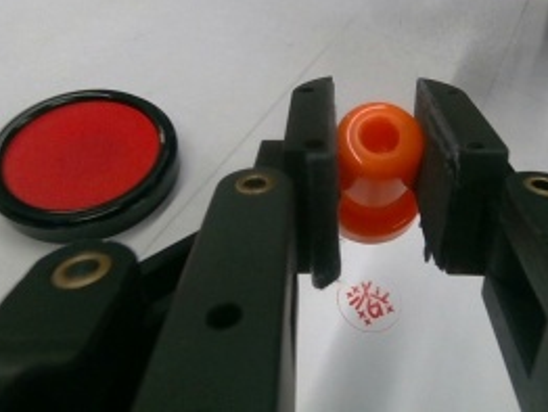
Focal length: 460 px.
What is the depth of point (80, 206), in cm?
16.1
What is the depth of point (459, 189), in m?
0.08
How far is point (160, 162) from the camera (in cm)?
17.6
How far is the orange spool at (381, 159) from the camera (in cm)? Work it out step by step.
Actual span ≈ 3.1 cm
Opposite edges: (381, 103), (381, 241)
Span in the image = 241 - 103 = 138 px
Distance = focal length · actual span / span in the image = 460 · 3.1 / 138 = 10.3 cm
